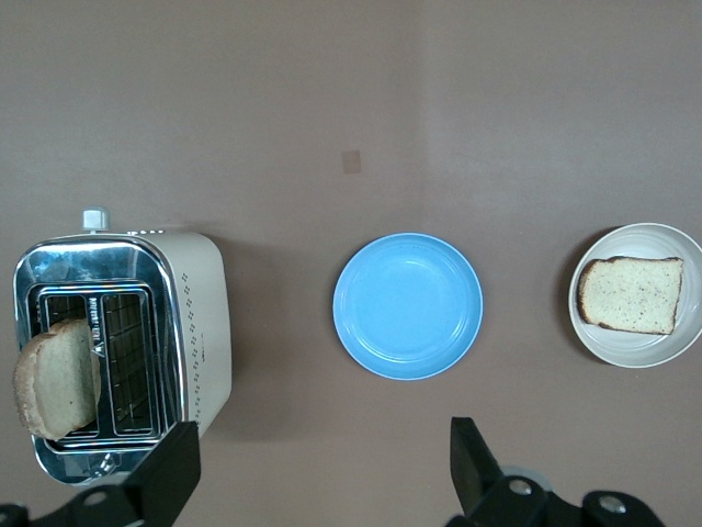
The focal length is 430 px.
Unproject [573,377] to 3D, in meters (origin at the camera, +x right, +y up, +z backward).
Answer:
(0.310, -0.154, -0.599)

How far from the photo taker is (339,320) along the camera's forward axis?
1.856 ft

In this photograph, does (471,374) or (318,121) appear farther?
(471,374)

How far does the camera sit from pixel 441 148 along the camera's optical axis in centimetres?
56.2

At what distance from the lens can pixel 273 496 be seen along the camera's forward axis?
61.2 cm

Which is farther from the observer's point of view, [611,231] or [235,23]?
[611,231]

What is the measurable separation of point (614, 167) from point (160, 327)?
59.3 centimetres

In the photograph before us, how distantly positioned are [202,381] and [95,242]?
0.582ft

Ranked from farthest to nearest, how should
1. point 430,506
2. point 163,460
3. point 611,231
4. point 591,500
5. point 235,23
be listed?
1. point 430,506
2. point 611,231
3. point 235,23
4. point 163,460
5. point 591,500

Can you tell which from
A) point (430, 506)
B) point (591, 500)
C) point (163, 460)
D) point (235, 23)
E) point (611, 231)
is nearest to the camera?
point (591, 500)

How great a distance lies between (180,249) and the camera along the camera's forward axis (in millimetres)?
448

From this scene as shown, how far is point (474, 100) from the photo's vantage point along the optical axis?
556mm

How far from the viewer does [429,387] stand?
597 millimetres

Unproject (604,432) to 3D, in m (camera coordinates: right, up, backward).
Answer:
(0.362, -0.237, -0.609)

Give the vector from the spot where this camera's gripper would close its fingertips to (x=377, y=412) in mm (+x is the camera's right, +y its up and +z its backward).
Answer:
(43, -141, -435)

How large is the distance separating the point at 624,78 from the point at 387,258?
39.3 cm

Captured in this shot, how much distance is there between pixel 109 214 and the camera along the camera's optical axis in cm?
56.3

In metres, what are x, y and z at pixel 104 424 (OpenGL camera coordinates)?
(-0.242, -0.151, -0.408)

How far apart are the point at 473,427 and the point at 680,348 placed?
597 millimetres

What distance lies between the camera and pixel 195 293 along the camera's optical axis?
1.482ft

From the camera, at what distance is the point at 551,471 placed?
2.015 feet

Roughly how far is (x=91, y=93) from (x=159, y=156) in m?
0.116

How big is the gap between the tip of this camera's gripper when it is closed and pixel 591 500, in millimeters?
94

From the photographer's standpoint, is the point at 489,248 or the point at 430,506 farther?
the point at 430,506

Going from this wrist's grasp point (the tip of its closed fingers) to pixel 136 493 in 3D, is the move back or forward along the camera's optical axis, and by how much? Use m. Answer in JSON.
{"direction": "back", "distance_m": 0.053}

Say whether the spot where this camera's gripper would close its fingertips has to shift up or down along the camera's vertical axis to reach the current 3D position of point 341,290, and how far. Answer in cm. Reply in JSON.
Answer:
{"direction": "up", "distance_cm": 3.3}

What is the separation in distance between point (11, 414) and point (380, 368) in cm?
52.0
